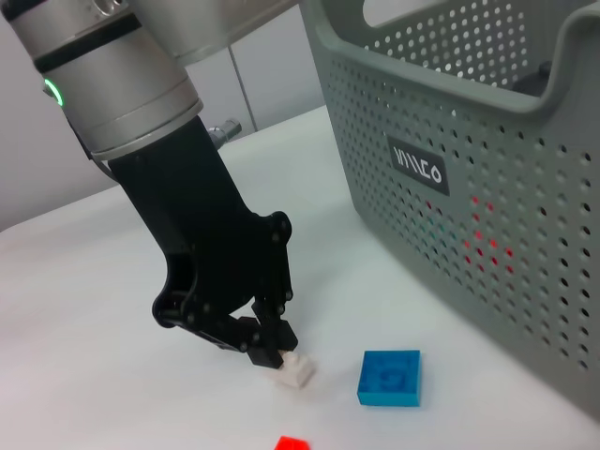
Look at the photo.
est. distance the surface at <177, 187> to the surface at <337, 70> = 0.14 metres.
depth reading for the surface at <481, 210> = 0.26 metres.
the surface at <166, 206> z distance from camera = 0.26 metres.
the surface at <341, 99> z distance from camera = 0.36 metres.
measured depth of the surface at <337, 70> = 0.35 metres.
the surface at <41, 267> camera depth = 0.54 metres.
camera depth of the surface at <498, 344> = 0.32 metres.
